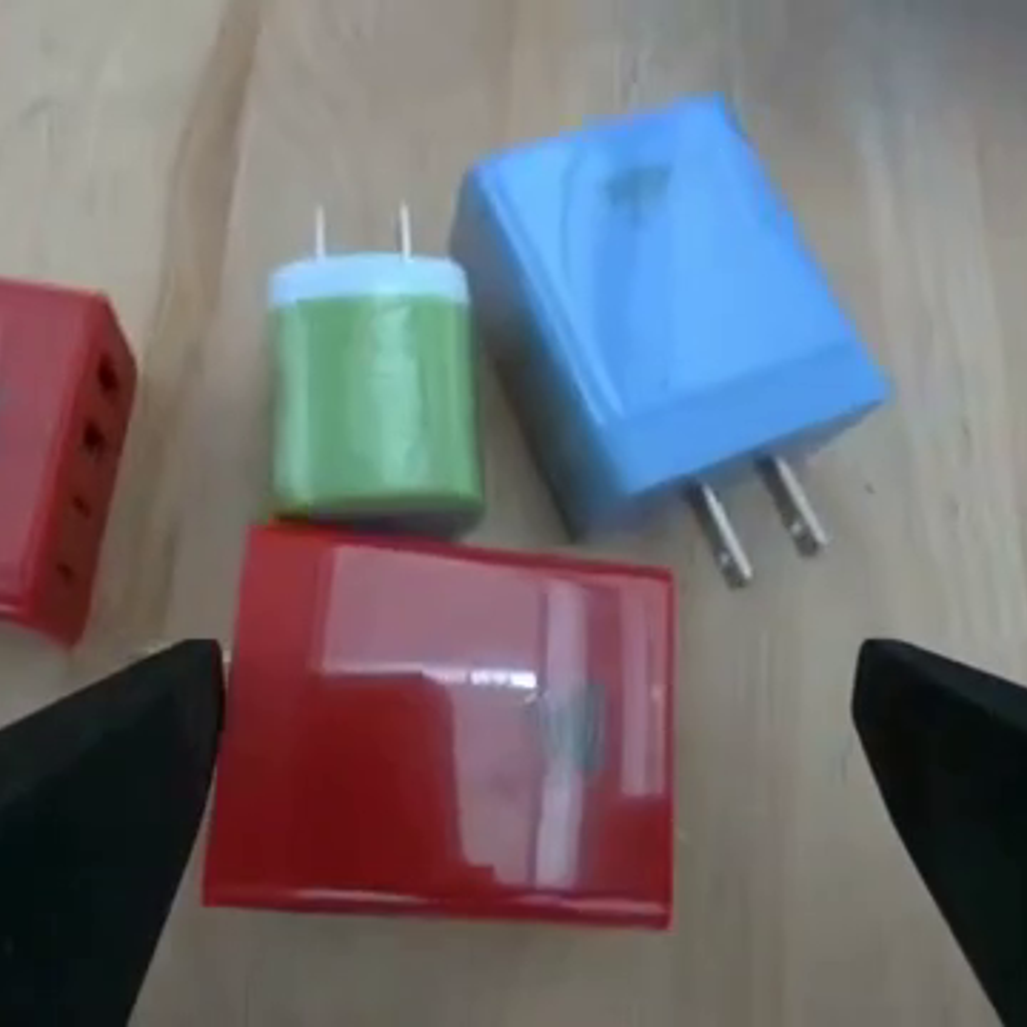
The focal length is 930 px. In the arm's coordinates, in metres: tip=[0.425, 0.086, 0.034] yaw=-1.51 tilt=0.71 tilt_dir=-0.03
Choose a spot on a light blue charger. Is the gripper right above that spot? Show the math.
Light blue charger: pixel (663, 326)
Spot straight below the gripper: (538, 676)
Offset right in the image ≈ 0.018 m
Offset up in the image ≈ 0.047 m
Image right, in the arm's axes = (cos(yaw), sin(yaw)) = (cos(-1.51), sin(-1.51)) = (0.061, -0.998)
Image up, in the arm's axes = (-sin(yaw), cos(yaw)) = (0.998, 0.061)
Move = offset right × image right + offset up × image up = 0.018 × (0.061, -0.998) + 0.047 × (0.998, 0.061) = (0.048, -0.015) m
New position = tip + move = (0.425, 0.086) + (0.048, -0.015) = (0.473, 0.071) m
Length of the move = √(0.048² + (-0.015)²) = 0.050 m
Lined up (within 0.02 m)? 0.050 ≥ 0.02, so no
